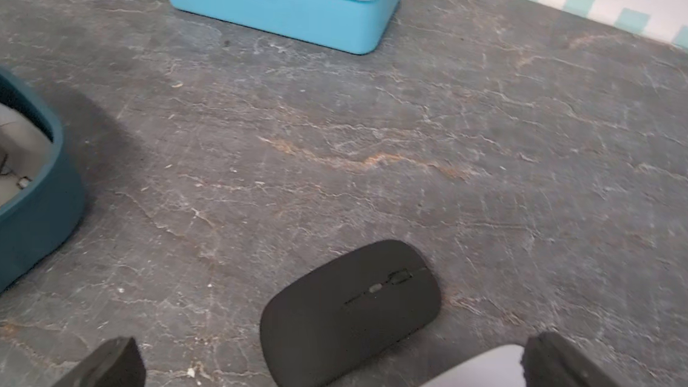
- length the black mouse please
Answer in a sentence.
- End to end, the black mouse spans about 10.8 centimeters.
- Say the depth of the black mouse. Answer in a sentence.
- The black mouse lies at roughly 23.7 centimeters from the camera.
